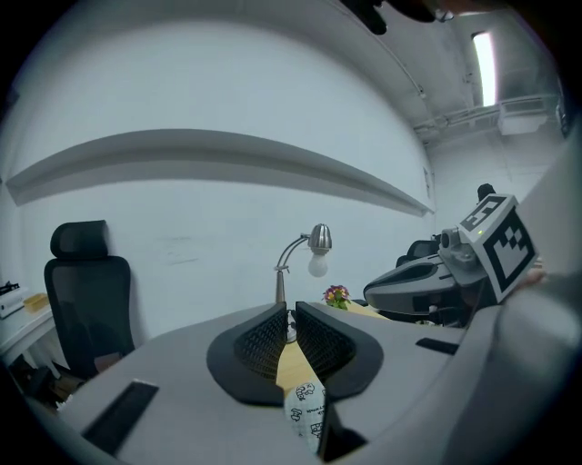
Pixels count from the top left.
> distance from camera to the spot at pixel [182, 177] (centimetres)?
50.8 centimetres
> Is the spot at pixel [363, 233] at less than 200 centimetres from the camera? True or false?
true
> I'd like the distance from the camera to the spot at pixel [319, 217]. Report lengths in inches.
33.7 inches
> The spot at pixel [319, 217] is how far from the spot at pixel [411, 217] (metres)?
1.890 metres
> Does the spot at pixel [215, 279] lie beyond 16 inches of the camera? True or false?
true
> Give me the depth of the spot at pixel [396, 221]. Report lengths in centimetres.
141.6 centimetres
